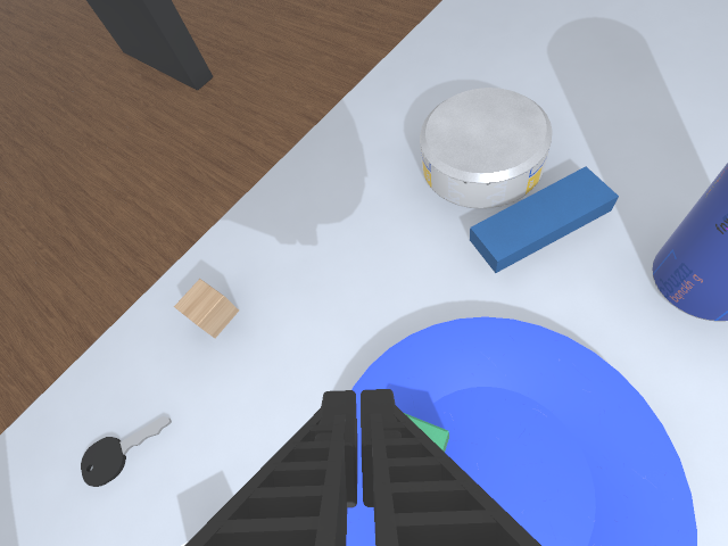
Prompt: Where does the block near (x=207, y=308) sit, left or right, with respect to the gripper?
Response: I'd say left.

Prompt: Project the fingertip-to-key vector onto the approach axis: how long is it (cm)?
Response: The key is 12.3 centimetres ahead.

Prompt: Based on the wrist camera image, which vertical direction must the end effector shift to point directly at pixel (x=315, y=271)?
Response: Up from the camera's view.

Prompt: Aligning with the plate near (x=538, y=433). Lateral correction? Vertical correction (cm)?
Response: Slide 9.2 centimetres to the right and 5.4 centimetres down.

